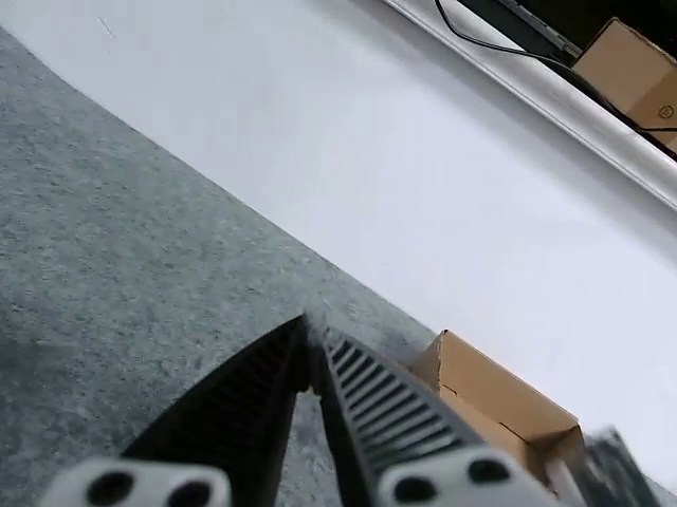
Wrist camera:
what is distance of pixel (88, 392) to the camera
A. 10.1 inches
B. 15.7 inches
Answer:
A
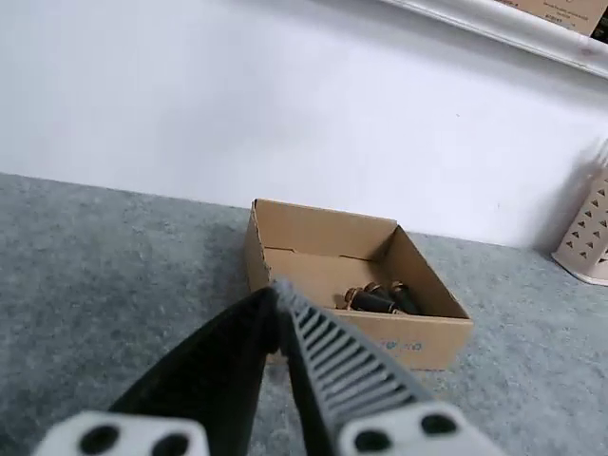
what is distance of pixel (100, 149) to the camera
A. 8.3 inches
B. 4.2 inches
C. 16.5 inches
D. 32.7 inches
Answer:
C
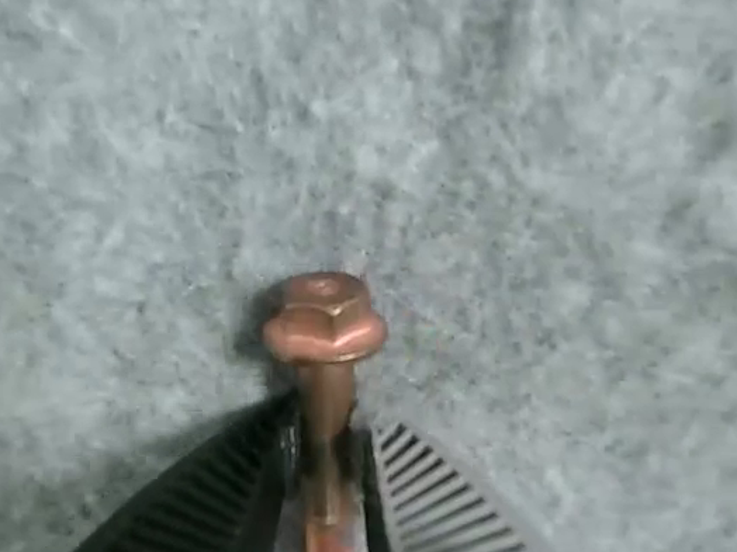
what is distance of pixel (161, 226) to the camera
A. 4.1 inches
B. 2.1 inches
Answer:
A
